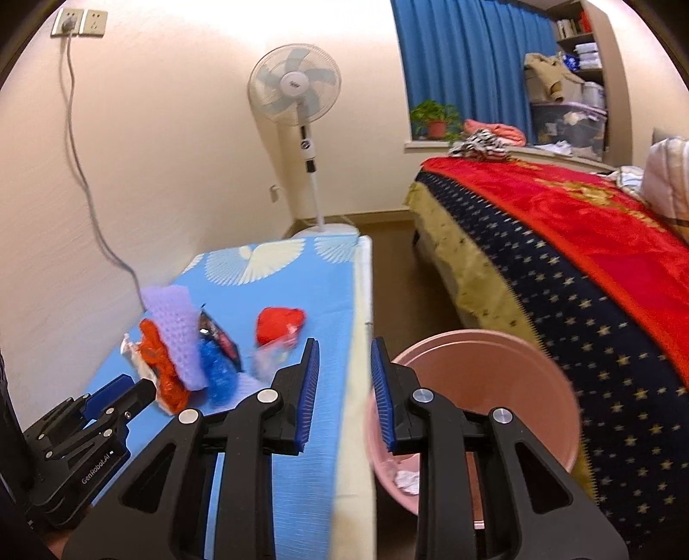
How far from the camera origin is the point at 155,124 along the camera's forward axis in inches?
17.97

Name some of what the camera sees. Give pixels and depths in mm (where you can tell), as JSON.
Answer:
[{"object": "standing fan", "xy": [297, 95], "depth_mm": 985}, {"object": "pink bin", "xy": [495, 388], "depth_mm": 321}, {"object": "cable", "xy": [88, 194]}]

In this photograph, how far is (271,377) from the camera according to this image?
0.923 ft

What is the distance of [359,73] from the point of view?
117.0 cm

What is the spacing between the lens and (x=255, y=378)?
0.296 meters

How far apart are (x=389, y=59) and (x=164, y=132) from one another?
1.318m

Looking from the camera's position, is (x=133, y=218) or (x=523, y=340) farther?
(x=133, y=218)

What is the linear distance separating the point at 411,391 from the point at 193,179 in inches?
32.33

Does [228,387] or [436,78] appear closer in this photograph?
[228,387]

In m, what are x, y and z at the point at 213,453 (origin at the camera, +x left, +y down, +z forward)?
(0.040, 0.053, 0.062)

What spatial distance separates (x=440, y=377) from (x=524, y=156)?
174.5cm

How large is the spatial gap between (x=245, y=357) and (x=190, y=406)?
0.105 meters

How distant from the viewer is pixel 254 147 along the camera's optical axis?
1.095m

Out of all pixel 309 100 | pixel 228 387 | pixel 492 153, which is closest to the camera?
pixel 228 387

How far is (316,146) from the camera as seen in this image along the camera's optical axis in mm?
1405

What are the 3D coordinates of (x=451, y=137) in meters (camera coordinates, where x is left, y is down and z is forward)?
(-0.725, -0.986, 1.496)

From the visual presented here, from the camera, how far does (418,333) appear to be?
0.859 meters

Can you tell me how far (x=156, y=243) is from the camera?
1.697ft
